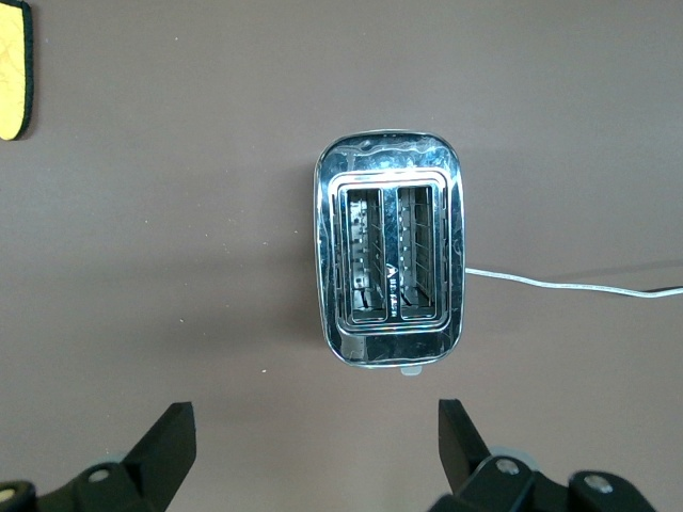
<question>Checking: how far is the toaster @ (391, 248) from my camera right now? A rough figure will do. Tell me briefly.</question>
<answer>The toaster @ (391, 248) is at a depth of 423 mm.</answer>
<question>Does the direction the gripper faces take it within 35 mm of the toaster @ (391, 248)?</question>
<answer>No.</answer>
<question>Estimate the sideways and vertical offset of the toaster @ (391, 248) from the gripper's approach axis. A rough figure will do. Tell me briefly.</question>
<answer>It's 61 mm to the right and 39 mm up.</answer>
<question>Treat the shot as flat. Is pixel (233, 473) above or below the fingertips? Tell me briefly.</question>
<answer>In the shot, pixel (233, 473) is below the fingertips.</answer>
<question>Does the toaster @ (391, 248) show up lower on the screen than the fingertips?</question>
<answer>No.</answer>
